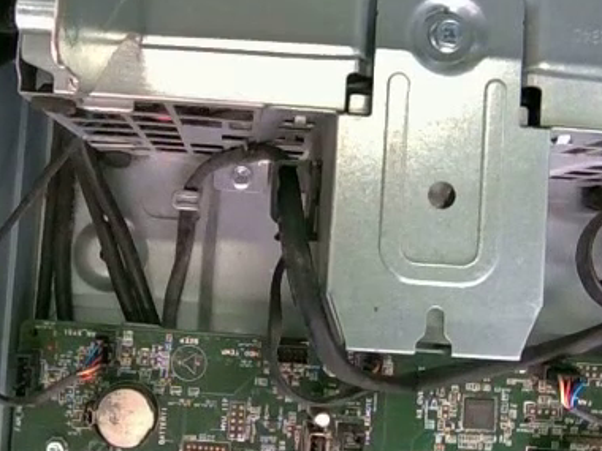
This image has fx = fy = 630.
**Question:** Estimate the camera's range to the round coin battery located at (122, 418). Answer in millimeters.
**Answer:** Close to 208 millimeters.

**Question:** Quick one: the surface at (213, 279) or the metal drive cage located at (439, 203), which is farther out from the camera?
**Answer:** The surface at (213, 279), I'd say.

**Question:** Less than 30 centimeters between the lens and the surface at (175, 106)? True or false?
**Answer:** true

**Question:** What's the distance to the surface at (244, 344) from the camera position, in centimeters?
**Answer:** It's roughly 21.9 centimeters from the lens.

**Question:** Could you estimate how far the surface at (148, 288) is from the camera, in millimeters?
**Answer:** Close to 229 millimeters.

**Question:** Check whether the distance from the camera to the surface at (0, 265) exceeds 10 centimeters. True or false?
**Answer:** true

